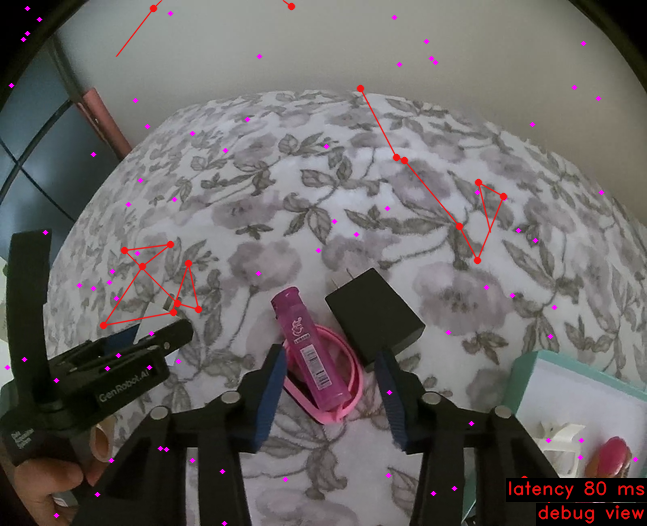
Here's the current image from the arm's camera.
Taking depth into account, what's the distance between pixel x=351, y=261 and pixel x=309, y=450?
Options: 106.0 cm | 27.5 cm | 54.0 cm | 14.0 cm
14.0 cm
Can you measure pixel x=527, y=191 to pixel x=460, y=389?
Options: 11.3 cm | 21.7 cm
21.7 cm
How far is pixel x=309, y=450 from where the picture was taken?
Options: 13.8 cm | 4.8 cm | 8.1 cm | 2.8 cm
13.8 cm
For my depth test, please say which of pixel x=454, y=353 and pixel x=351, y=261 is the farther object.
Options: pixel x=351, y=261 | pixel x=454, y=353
pixel x=351, y=261
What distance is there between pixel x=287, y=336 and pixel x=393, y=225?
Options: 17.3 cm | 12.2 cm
12.2 cm
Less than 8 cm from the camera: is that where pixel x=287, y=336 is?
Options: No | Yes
No
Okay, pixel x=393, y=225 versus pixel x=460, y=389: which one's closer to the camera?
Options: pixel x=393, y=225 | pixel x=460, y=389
pixel x=460, y=389
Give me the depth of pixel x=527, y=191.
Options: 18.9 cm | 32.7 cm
18.9 cm
